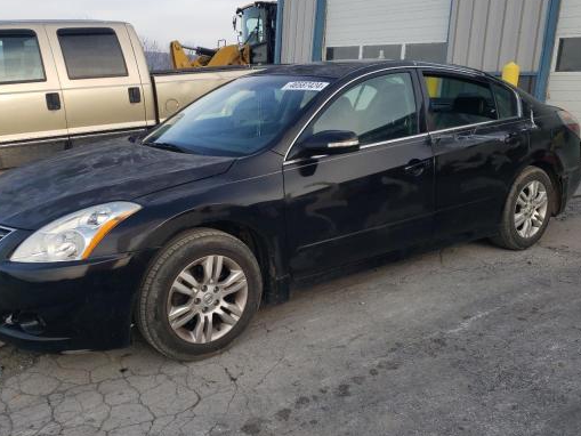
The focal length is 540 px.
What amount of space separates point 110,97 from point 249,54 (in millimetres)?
9159

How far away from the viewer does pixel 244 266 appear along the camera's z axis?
9.78 feet

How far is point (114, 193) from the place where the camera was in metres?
2.72

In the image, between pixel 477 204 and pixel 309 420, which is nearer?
pixel 309 420

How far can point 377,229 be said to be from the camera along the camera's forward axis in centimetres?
352

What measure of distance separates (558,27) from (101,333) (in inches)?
366

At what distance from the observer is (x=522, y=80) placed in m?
9.61

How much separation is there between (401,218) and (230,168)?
4.22ft

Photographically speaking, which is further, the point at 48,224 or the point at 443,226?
the point at 443,226

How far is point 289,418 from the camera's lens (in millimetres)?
2464

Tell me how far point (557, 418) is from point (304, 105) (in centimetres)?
215

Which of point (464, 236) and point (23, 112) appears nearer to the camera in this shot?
point (464, 236)

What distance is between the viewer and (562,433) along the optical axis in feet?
7.77

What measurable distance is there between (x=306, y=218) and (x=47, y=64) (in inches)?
159

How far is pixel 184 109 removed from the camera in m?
4.18

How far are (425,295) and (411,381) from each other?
44.4 inches

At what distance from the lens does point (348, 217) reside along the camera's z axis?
3.35m

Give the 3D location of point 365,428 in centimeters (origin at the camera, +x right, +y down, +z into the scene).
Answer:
(33, 93, 240)

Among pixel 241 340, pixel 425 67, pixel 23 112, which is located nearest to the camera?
pixel 241 340

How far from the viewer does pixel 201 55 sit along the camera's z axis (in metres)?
15.6

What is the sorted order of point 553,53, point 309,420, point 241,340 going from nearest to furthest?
point 309,420 → point 241,340 → point 553,53

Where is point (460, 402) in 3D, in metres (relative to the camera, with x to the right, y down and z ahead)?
(0.81, 0.87, 2.58)

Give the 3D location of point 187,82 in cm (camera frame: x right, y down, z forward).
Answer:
(-128, -168, 660)
